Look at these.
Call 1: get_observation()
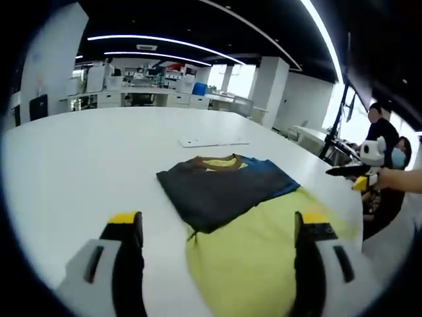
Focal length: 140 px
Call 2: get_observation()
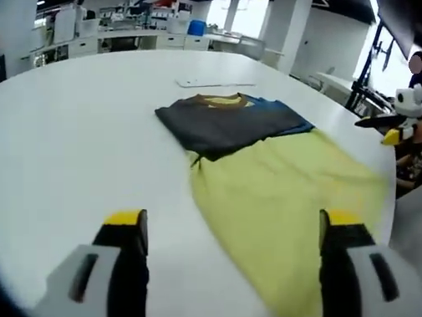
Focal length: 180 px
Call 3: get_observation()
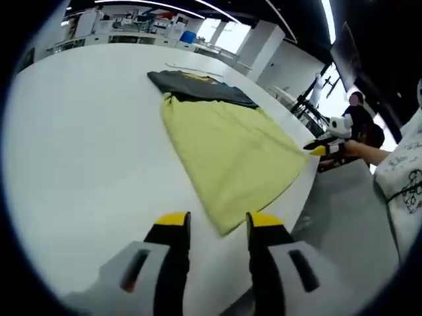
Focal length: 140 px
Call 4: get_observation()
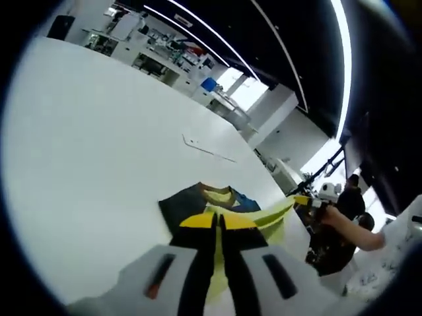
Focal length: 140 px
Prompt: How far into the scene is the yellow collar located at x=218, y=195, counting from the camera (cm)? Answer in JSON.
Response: {"value_cm": 35.3}

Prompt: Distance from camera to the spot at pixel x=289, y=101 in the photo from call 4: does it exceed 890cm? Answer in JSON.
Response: {"value": false}

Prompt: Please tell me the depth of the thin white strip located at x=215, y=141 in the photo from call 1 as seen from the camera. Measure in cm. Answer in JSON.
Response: {"value_cm": 51.2}

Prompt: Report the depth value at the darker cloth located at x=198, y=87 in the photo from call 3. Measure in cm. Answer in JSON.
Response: {"value_cm": 33.7}

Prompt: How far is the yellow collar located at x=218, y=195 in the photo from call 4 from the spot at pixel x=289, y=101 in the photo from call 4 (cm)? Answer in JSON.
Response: {"value_cm": 487.6}

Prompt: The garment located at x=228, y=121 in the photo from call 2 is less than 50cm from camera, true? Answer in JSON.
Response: {"value": true}

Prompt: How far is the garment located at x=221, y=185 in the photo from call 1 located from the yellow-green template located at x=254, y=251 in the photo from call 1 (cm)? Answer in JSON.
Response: {"value_cm": 14.9}

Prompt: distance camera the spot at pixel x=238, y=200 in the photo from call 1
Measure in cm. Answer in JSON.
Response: {"value_cm": 25.0}

